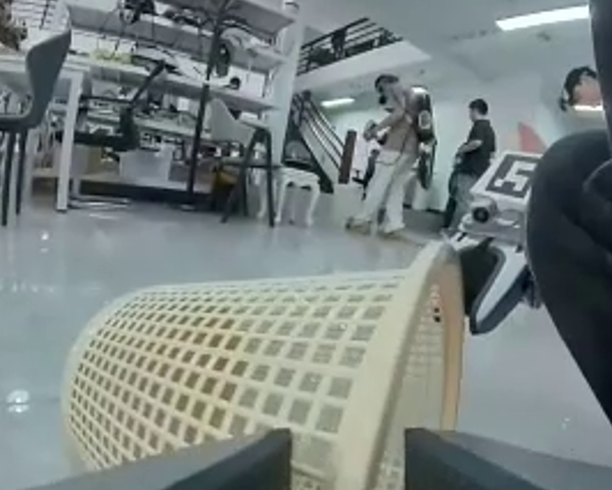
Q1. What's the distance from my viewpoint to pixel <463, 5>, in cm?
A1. 373.9

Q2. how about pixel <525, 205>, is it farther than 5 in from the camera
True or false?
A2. true

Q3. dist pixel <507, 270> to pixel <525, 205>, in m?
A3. 0.063

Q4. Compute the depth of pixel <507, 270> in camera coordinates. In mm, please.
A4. 269

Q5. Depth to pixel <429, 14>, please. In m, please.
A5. 4.101

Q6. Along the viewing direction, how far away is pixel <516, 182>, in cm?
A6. 29.1

